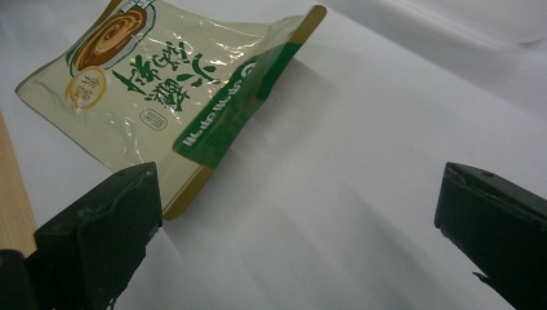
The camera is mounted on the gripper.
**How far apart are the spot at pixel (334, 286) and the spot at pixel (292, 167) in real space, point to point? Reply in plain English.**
The segment joining the spot at pixel (334, 286) and the spot at pixel (292, 167) has a length of 2.3 inches.

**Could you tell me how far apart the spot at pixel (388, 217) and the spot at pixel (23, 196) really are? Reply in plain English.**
The straight-line distance between the spot at pixel (388, 217) and the spot at pixel (23, 196) is 7.3 inches.

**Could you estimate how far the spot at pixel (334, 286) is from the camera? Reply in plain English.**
The range from the camera to the spot at pixel (334, 286) is 4.5 inches.

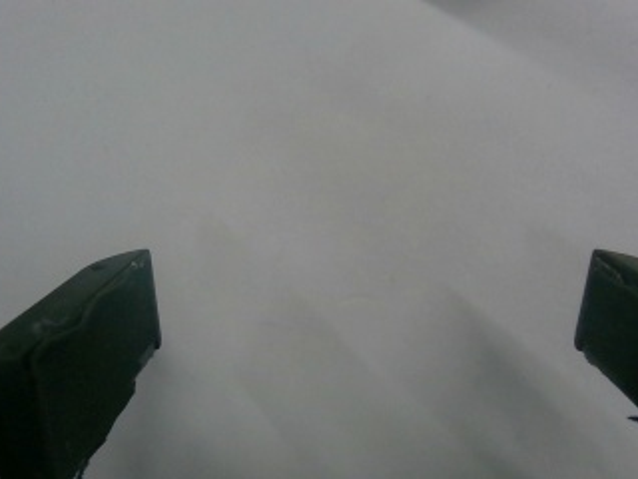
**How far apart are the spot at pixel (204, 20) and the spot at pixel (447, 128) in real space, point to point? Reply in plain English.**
The segment joining the spot at pixel (204, 20) and the spot at pixel (447, 128) has a length of 4.3 inches.

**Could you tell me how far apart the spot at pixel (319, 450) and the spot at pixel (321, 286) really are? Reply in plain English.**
The straight-line distance between the spot at pixel (319, 450) and the spot at pixel (321, 286) is 1.8 inches.

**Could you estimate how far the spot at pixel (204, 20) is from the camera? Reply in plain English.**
The range from the camera to the spot at pixel (204, 20) is 7.1 inches.

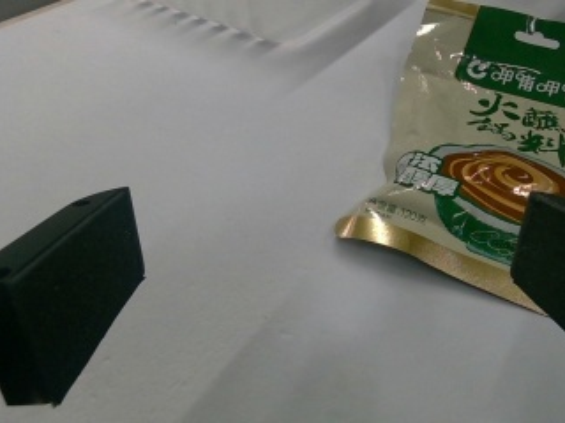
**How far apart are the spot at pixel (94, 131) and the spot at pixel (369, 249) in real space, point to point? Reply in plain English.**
The segment joining the spot at pixel (94, 131) and the spot at pixel (369, 249) has a length of 6.9 inches.

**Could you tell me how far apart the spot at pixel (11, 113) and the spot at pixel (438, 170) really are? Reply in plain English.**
The straight-line distance between the spot at pixel (11, 113) and the spot at pixel (438, 170) is 10.2 inches.

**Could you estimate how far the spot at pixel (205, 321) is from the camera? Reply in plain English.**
The range from the camera to the spot at pixel (205, 321) is 5.6 inches.

